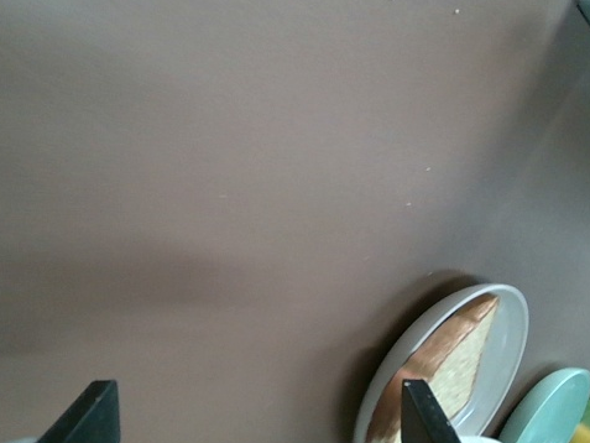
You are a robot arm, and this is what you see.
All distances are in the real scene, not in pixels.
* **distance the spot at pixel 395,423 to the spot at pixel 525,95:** 24.0 cm
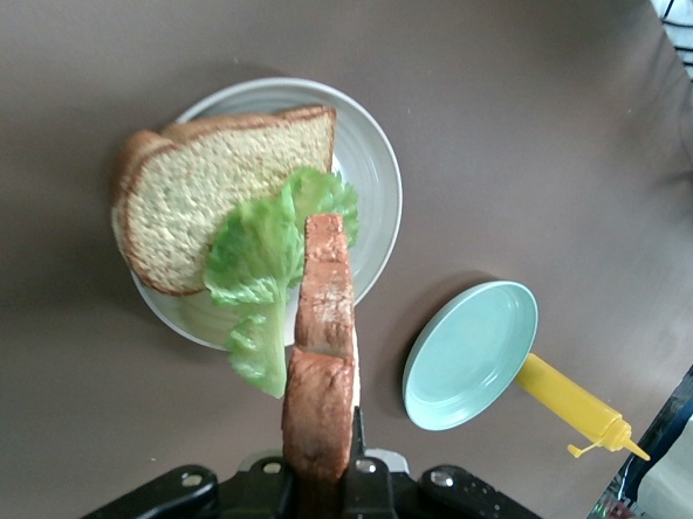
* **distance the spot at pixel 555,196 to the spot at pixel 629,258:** 25.9 cm
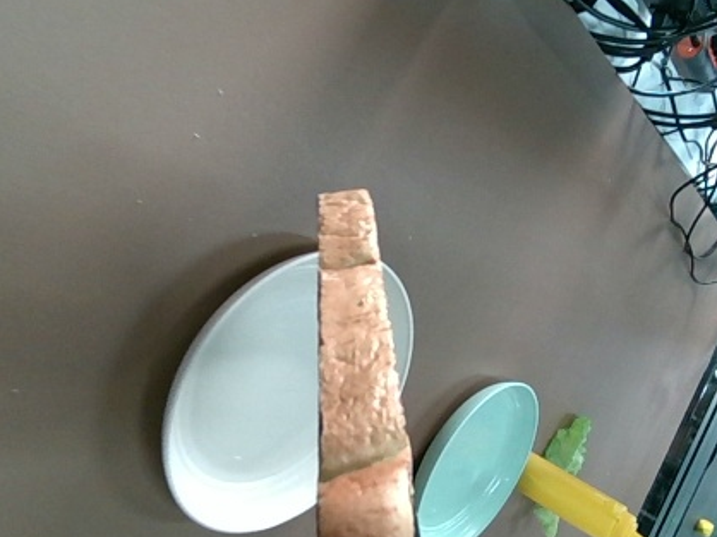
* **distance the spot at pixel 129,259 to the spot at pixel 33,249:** 4.6 cm
